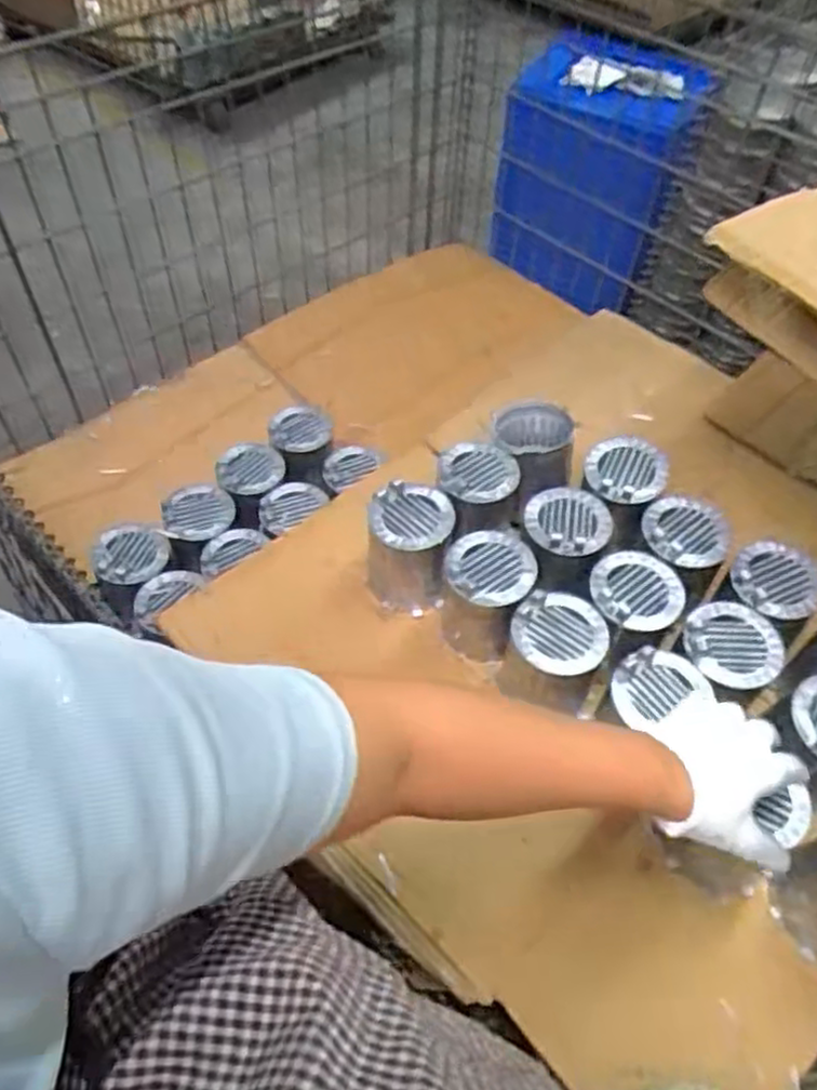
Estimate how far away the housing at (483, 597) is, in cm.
78.6
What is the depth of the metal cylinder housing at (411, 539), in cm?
81.9
